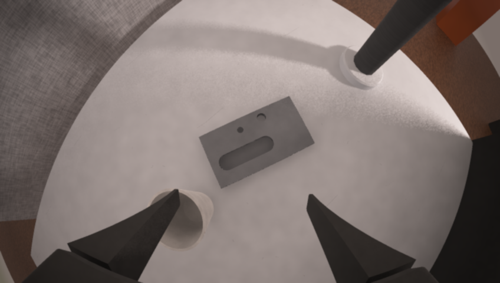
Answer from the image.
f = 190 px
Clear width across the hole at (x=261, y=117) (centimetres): 1.3
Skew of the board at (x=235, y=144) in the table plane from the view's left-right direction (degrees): 25
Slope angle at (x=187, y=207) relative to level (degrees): 0
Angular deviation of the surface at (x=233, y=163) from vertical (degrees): 90
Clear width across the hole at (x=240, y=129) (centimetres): 0.9
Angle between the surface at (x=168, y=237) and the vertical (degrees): 7
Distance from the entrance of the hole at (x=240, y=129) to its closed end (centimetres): 0.4
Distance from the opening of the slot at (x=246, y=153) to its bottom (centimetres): 0.8
